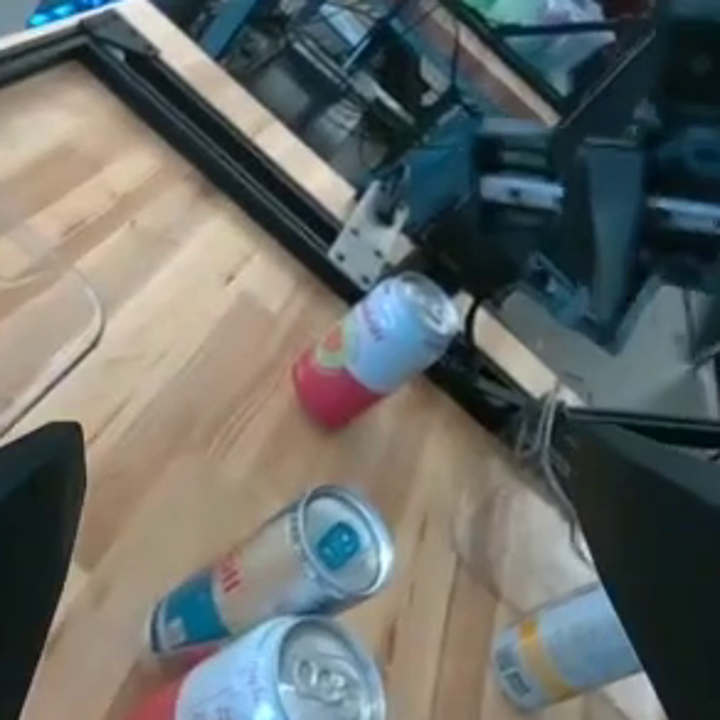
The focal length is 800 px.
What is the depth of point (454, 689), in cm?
52.4
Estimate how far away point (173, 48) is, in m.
0.81
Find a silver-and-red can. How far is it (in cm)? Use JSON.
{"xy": [390, 336], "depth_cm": 54.2}
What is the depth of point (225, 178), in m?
0.71
